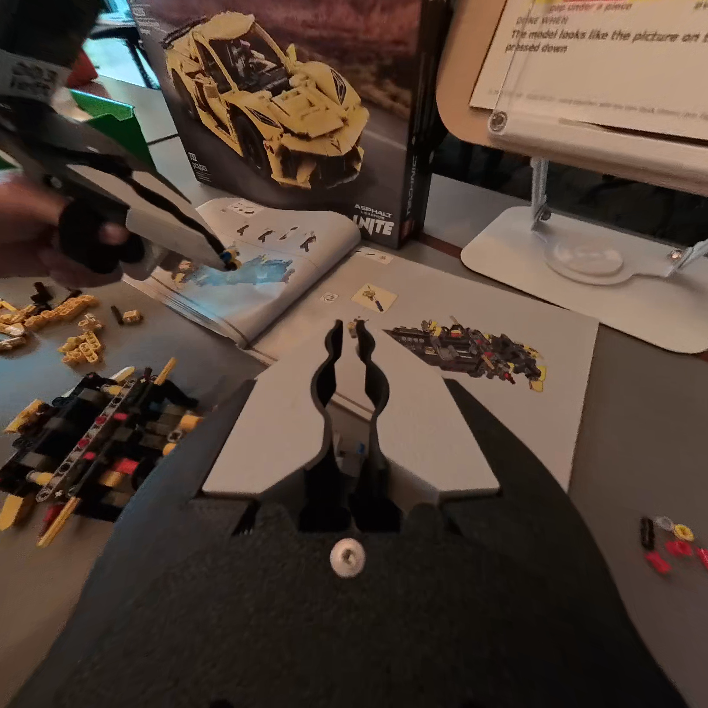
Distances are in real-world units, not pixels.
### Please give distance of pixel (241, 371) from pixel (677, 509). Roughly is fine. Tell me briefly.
Estimated: 31 cm.

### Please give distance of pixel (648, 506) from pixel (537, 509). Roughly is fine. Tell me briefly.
Estimated: 20 cm.

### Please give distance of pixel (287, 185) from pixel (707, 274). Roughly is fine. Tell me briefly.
Estimated: 47 cm.

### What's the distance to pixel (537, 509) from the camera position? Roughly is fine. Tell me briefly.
Pixel (537, 509) sits about 6 cm away.

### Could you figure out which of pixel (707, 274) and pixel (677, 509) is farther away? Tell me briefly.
Pixel (707, 274) is more distant.

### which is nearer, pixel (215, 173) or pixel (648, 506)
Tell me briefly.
Pixel (648, 506) is nearer the lens.

